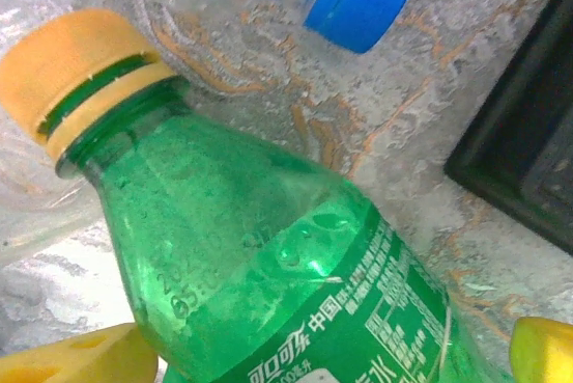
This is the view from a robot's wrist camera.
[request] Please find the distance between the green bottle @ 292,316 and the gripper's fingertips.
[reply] 0.03 m in a straight line.
